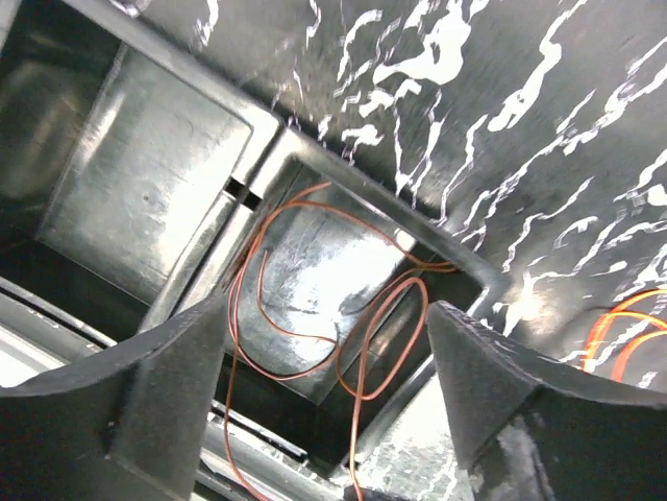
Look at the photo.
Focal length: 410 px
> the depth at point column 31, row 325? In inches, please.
11.7
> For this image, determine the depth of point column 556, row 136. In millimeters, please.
237
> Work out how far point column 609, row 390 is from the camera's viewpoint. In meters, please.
0.069
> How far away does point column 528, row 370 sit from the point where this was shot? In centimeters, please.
8.3
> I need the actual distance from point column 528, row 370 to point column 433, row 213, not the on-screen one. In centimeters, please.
17.6
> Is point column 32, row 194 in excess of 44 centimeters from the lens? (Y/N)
N
